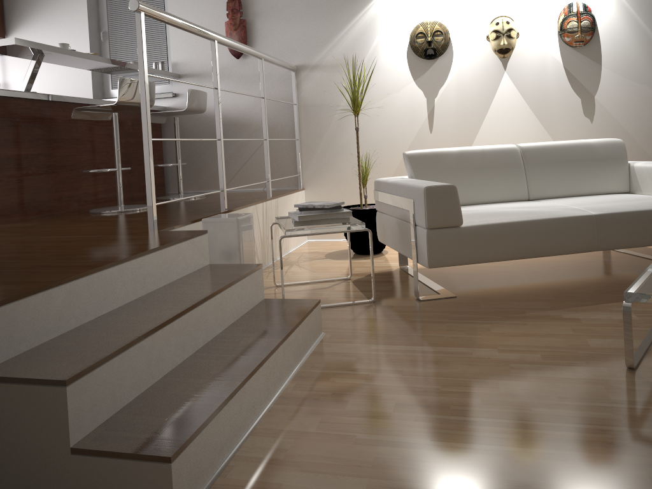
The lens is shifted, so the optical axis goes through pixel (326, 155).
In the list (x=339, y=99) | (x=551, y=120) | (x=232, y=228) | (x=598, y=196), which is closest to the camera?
(x=232, y=228)

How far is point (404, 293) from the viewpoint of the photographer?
9.54 ft

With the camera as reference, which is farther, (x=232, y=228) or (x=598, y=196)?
(x=598, y=196)

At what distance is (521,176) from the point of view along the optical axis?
3368mm

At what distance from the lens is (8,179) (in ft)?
10.9

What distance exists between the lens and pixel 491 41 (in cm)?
427

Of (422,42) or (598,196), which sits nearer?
(598,196)

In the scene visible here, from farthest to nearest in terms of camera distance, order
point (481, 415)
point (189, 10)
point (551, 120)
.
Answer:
point (189, 10), point (551, 120), point (481, 415)

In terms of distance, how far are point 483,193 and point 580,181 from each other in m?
0.64

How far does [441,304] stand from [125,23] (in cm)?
410

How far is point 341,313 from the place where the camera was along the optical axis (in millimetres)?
2625

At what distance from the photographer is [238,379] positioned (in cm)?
156

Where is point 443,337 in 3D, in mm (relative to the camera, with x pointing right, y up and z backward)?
(468, -727, -2223)

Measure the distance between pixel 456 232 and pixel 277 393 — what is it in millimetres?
1216

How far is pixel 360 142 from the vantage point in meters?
4.62

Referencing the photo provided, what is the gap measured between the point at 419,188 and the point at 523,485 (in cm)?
153

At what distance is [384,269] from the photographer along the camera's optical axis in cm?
350

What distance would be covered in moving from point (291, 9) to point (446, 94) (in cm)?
149

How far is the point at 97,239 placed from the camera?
7.74 ft

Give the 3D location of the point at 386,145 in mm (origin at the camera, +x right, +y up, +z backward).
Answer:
(492, 80, -4563)

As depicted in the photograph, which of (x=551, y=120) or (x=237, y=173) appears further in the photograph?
(x=237, y=173)

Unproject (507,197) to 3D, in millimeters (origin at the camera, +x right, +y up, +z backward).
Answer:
(1087, -254, -3334)

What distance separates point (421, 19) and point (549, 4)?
96 cm
